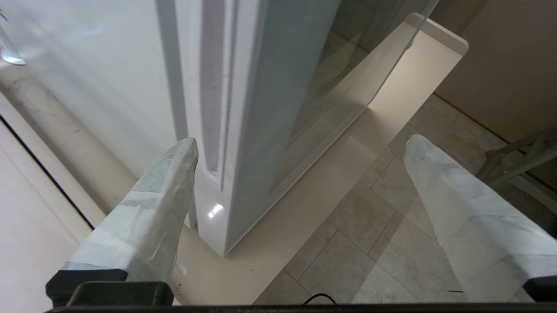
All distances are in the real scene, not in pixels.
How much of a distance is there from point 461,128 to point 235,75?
2.35 meters

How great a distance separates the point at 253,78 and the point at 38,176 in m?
0.36

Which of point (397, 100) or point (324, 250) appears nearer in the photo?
point (397, 100)

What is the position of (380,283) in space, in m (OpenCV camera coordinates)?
(0.488, 0.593, 1.358)

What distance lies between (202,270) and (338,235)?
1192 millimetres

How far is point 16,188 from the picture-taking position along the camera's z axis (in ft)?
1.10

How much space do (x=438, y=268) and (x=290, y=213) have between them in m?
1.44

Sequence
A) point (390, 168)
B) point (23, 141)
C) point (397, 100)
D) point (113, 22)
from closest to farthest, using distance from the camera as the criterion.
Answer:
1. point (113, 22)
2. point (23, 141)
3. point (397, 100)
4. point (390, 168)

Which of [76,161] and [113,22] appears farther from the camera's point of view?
[76,161]

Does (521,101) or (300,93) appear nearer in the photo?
(300,93)

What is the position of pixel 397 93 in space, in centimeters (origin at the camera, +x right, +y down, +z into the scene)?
(24.7, -13.8, 59.1)

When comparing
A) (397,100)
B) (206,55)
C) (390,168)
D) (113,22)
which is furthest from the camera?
(390,168)

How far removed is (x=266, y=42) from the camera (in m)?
0.10

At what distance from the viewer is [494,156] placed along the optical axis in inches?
74.44

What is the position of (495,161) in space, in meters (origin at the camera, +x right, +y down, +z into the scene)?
(1.429, 0.008, 1.862)

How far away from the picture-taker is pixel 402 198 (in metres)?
1.63

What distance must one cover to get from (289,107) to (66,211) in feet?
0.99

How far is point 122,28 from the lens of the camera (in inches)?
5.60

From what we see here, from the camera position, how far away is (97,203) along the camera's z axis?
342 mm

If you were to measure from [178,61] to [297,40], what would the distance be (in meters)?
0.06

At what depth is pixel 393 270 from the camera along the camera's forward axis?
1405 mm

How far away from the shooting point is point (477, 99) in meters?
1.98

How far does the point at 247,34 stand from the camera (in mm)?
92
